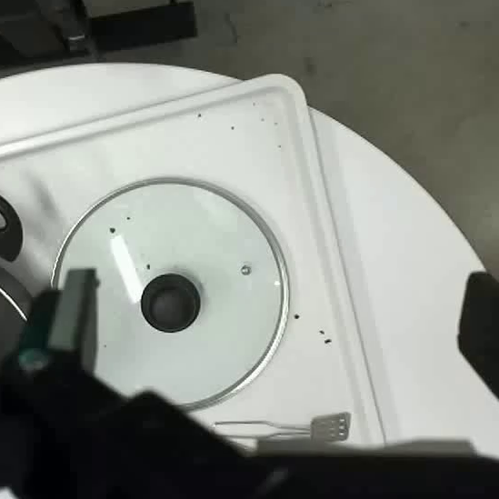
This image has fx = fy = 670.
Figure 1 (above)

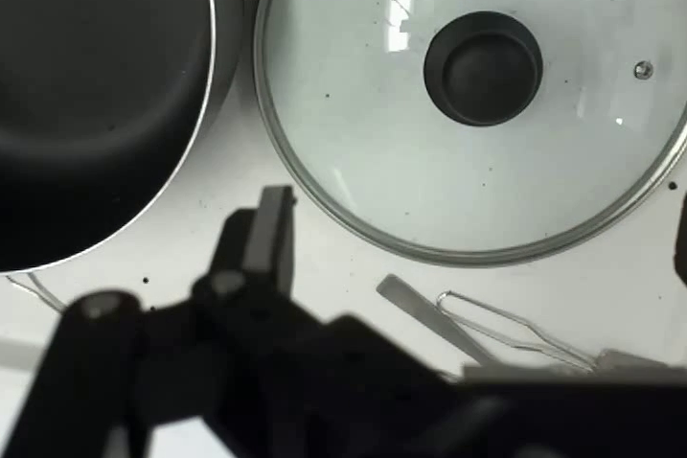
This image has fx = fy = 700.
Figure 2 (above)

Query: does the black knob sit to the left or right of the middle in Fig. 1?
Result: left
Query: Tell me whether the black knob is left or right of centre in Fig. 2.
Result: right
